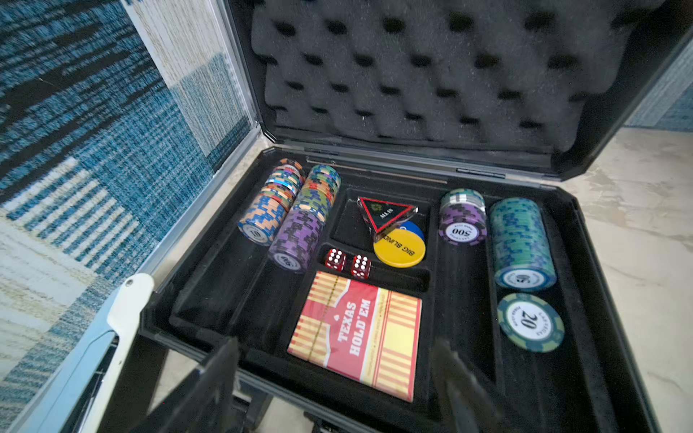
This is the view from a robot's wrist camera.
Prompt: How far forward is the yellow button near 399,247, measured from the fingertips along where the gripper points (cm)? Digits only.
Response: 12.3

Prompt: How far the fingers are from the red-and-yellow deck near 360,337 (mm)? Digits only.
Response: 96

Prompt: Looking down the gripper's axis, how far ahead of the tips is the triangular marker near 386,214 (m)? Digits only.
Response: 0.159

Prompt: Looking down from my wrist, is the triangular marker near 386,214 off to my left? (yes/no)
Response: no

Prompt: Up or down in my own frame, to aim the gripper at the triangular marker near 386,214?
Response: down

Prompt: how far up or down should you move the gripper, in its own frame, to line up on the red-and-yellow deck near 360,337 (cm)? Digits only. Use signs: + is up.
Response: -7.3

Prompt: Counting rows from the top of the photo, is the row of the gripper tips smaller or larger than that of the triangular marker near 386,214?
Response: larger

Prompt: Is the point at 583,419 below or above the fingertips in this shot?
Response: below

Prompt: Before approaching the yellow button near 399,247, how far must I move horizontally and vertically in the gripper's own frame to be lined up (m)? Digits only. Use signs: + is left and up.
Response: -0.057, -0.041

